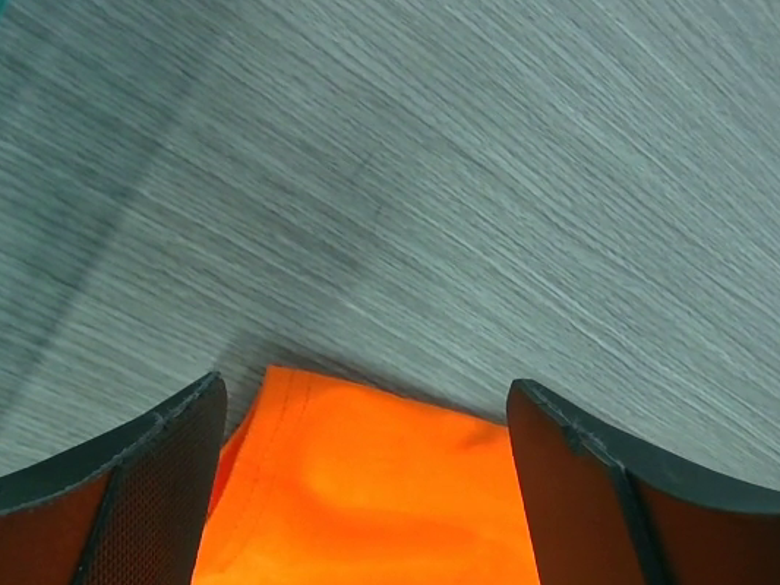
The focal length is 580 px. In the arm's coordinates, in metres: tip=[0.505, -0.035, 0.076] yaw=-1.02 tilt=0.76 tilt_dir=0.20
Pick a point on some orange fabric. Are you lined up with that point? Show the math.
Orange fabric: pixel (365, 543)
Going straight down, the gripper lands at: (322, 344)
Offset right in the picture: about 0.016 m
Offset up in the picture: about -0.080 m
Picture right, in the arm's axes = (cos(yaw), sin(yaw)) = (cos(-1.02), sin(-1.02)) = (0.523, -0.852)
Picture up, in the arm's axes = (-sin(yaw), cos(yaw)) = (0.852, 0.523)
Move = offset right * picture right + offset up * picture up = 0.016 * (0.523, -0.852) + (-0.080) * (0.852, 0.523) = (-0.060, -0.055) m
Target = tip + move = (0.505, -0.035) + (-0.060, -0.055) = (0.445, -0.090) m
Distance to move = sqrt((-0.060)^2 + (-0.055)^2) = 0.081 m
Lined up (within 0.02 m)? 0.081 >= 0.02, so no
